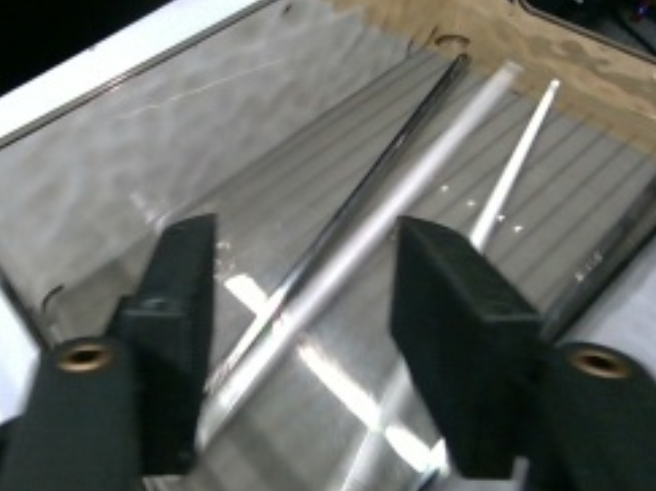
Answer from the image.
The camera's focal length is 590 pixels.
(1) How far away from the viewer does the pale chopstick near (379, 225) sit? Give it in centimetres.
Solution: 24.7 centimetres
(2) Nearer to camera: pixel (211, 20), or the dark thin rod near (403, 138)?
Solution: the dark thin rod near (403, 138)
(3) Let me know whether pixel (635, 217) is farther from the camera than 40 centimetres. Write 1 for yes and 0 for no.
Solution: 0
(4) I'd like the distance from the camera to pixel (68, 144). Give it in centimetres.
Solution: 18.9 centimetres
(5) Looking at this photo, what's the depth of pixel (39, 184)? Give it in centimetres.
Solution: 19.0 centimetres
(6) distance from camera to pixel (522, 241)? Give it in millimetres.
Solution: 243 millimetres
